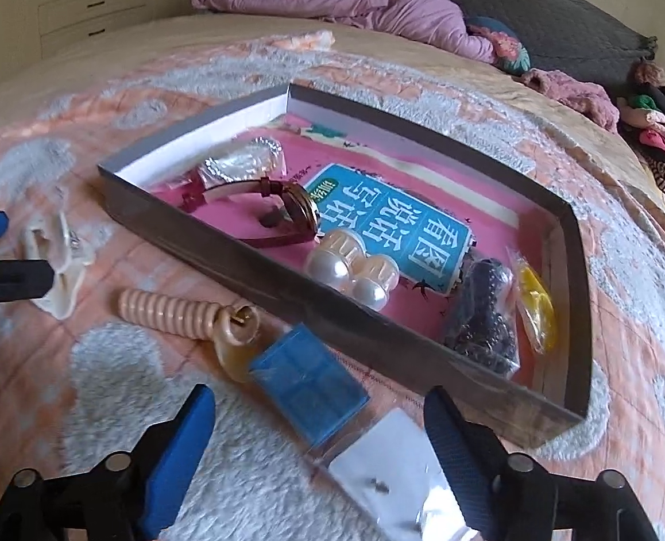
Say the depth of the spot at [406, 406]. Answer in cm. 15.5 centimeters
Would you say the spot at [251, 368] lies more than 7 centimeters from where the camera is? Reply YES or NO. YES
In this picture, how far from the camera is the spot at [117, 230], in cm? 20.0 centimeters
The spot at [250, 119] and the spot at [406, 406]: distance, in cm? 28.1 centimeters
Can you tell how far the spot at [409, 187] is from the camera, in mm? 284 millimeters
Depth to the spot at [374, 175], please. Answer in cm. 28.3 centimeters
